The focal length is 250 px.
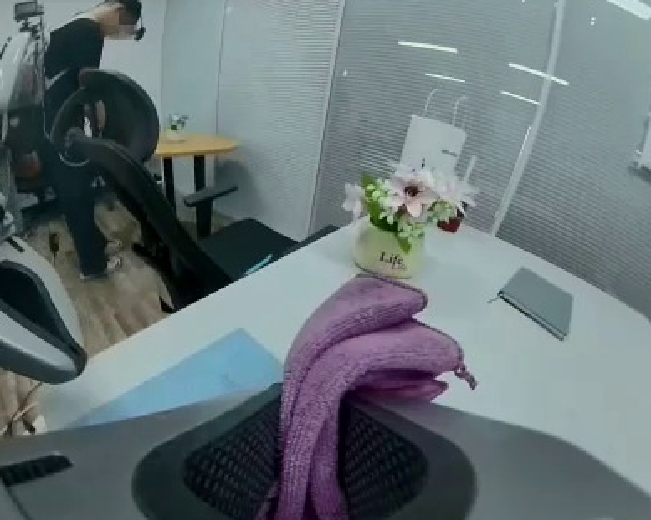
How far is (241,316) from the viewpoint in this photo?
0.297m

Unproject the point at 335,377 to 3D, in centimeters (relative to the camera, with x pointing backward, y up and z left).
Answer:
(-8.7, -4.3, -0.4)

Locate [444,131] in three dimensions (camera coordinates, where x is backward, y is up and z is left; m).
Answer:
(-0.599, 0.337, -0.315)

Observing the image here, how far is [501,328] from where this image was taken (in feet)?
1.205

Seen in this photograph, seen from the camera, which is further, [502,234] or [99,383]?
[502,234]

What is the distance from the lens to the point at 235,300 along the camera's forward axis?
319 millimetres

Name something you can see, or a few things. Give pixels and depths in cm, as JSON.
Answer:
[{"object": "cloth", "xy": [347, 350], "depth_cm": 9.4}]

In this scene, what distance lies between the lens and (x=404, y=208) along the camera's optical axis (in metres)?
0.346

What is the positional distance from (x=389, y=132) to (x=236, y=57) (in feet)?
4.479

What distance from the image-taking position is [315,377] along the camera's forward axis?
8.9 cm

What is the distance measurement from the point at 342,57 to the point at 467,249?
1346mm

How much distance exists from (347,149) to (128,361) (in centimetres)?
152.5

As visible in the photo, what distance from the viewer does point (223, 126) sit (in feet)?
6.184

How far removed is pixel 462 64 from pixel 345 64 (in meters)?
0.645

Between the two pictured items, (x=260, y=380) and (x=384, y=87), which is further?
(x=384, y=87)

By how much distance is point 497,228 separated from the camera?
1174 mm

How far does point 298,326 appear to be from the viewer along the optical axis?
0.989 feet

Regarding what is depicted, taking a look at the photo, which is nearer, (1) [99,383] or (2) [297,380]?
(2) [297,380]
